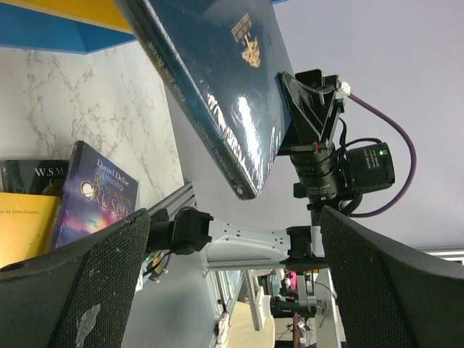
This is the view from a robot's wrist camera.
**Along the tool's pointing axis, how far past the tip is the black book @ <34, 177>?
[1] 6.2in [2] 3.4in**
1

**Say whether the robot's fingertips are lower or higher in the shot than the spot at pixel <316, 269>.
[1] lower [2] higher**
2

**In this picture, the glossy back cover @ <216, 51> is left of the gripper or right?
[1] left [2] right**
1

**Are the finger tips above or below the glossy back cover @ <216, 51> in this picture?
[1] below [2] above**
1

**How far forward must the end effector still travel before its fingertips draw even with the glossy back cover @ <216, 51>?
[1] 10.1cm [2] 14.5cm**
1

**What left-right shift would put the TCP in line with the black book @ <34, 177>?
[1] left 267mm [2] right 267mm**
1

